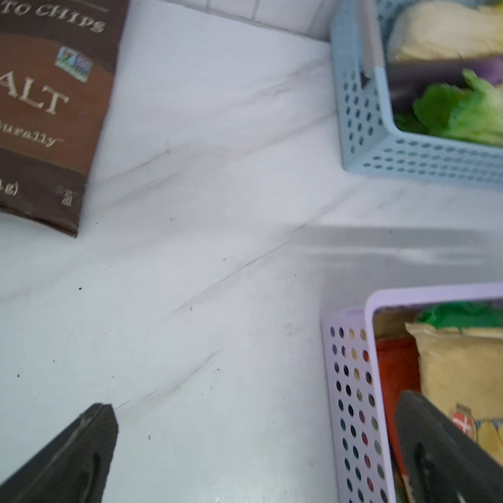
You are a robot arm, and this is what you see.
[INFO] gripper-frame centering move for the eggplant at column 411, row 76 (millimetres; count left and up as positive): -184, 110
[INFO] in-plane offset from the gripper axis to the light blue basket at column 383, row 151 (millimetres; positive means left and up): -136, 48
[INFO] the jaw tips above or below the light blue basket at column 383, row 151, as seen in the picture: below
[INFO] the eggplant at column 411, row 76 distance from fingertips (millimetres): 360
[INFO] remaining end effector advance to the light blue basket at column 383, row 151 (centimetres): 21.8
